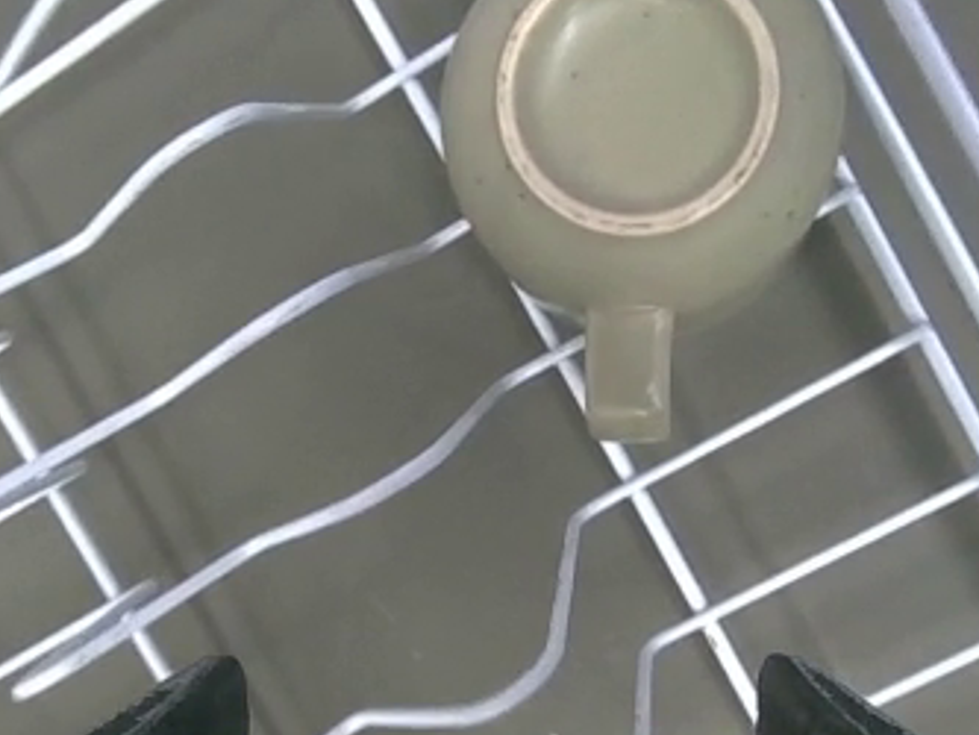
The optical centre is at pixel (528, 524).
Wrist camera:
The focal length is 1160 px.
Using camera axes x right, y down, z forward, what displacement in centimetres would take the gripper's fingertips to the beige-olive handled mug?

2.0, -8.4, 1.4

